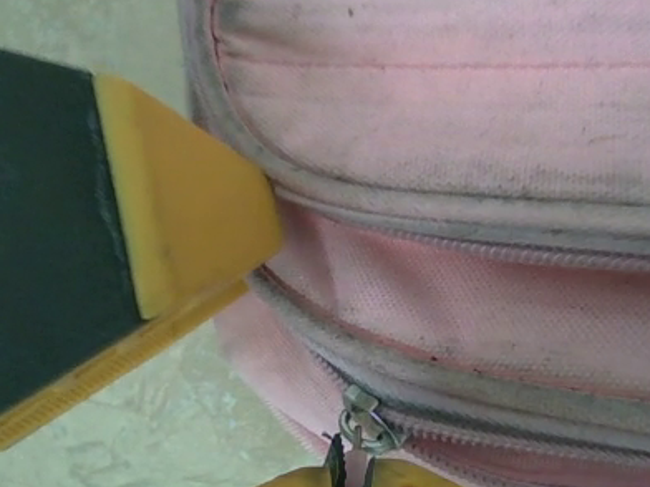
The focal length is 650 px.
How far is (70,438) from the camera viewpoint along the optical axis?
0.29 m

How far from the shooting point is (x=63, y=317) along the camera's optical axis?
3.12 inches

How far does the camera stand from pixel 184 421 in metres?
0.26

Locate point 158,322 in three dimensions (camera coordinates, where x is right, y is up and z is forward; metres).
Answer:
(-0.022, -0.011, 0.088)

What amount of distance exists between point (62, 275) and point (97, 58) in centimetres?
25.6

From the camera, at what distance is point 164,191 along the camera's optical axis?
0.09 metres

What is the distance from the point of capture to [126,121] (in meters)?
0.09

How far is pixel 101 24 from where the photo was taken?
31.0 cm

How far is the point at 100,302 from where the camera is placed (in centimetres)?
8.1

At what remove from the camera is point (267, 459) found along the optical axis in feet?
0.77

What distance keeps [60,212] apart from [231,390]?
175 millimetres

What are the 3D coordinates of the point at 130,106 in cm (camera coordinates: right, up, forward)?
(-2.6, 1.9, 9.0)

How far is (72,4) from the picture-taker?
323 mm

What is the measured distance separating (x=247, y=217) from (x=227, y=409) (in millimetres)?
151

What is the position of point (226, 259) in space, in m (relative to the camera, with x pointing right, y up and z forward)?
(-0.015, -0.003, 0.104)

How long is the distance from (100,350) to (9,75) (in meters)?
0.04

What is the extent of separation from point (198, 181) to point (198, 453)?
178 millimetres
